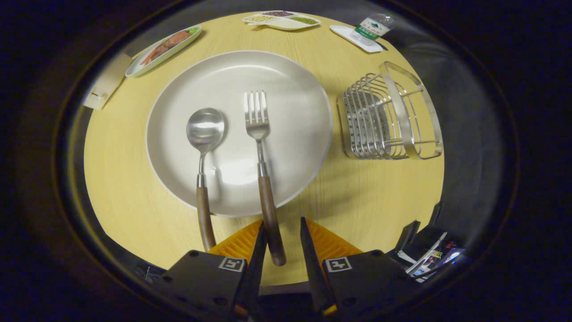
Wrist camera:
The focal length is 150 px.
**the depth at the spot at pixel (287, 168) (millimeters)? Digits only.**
156

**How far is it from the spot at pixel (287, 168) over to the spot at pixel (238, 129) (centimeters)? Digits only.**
7.5

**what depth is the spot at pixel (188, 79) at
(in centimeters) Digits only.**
12.4

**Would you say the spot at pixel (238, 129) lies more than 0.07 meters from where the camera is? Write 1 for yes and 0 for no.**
1

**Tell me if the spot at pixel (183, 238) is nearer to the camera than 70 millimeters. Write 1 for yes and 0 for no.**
0

